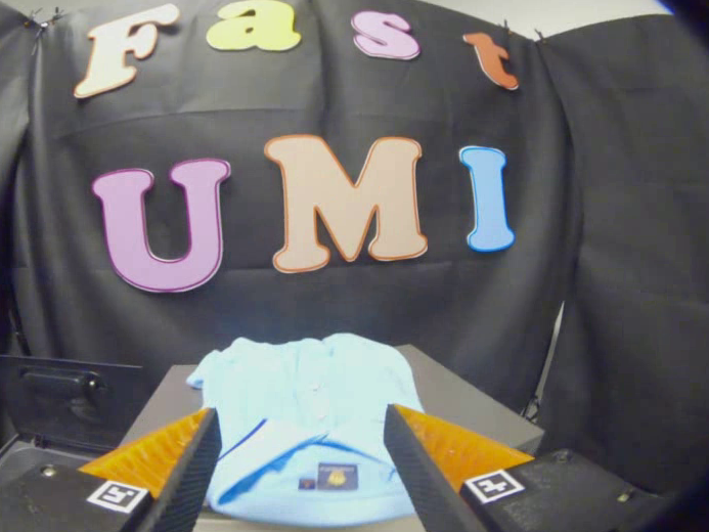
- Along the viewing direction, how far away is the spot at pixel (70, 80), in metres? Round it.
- 0.44m
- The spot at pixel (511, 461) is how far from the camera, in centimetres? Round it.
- 8cm
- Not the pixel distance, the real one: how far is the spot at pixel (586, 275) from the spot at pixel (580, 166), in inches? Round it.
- 16in
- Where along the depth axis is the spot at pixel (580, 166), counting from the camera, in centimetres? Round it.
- 86cm
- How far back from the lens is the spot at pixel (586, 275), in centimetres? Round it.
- 87cm
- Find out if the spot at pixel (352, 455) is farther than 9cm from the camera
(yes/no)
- yes
